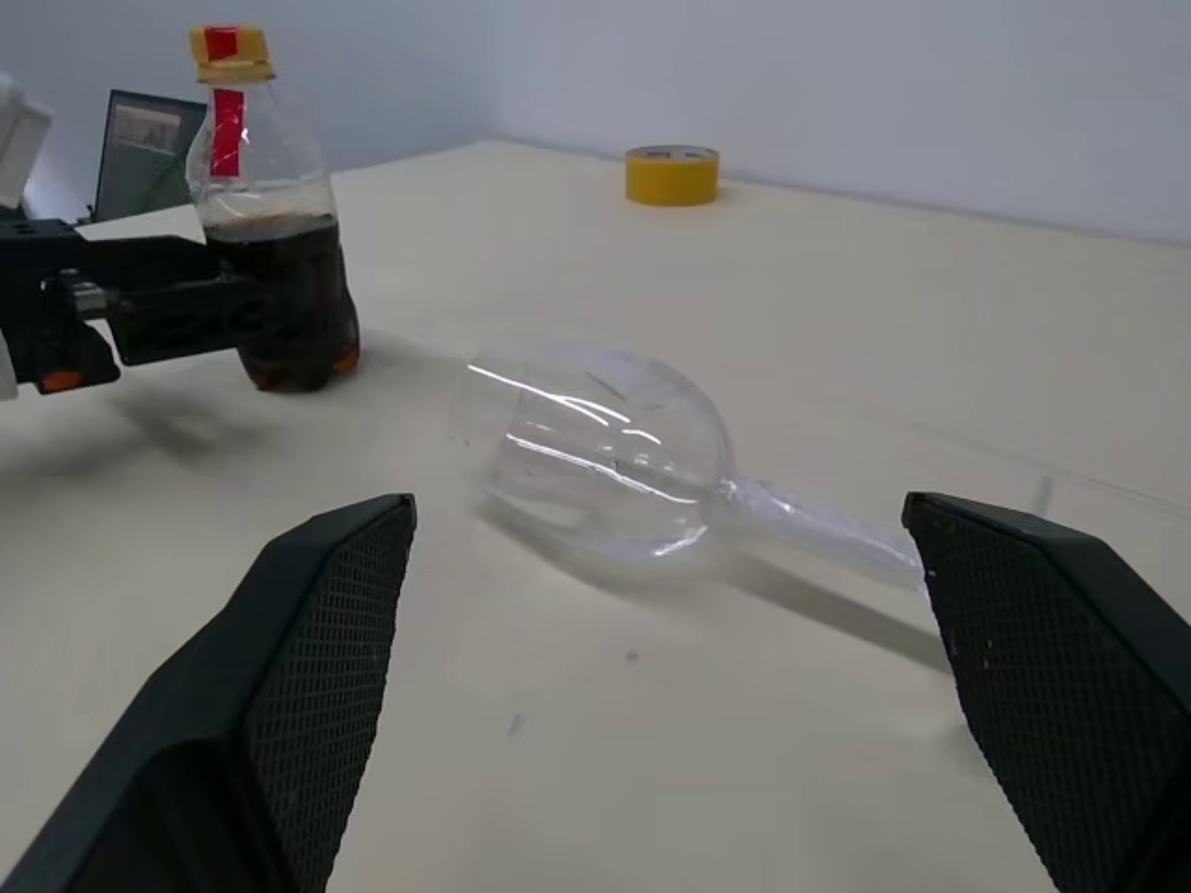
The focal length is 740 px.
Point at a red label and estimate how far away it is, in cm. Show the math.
Position in the image: (229, 101)
Edge pixels: (225, 176), (230, 91)
Size in the image = √((230 − 225)² + (176 − 91)²) = 85 px
Real size ≈ 3.5 cm
Depth = focal length × real size / size in the image = 740 × 3.5 / 85 = 30.5 cm
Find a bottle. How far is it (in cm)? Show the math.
Position in the image: (257, 177)
Edge pixels: (204, 225), (330, 186)
Size in the image = √((330 − 204)² + (225 − 186)²) = 132 px
Real size ≈ 6.0 cm
Depth = focal length × real size / size in the image = 740 × 6.0 / 132 = 33.6 cm
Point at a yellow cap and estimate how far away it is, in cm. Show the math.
Position in the image: (229, 54)
Edge pixels: (193, 56), (267, 50)
Size in the image = √((267 − 193)² + (56 − 50)²) = 74 px
Real size ≈ 2.9 cm
Depth = focal length × real size / size in the image = 740 × 2.9 / 74 = 29.0 cm
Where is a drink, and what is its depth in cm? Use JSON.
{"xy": [291, 252], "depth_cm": 34.5}
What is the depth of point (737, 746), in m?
0.212
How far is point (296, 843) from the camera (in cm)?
6.4
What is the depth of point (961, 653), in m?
0.090
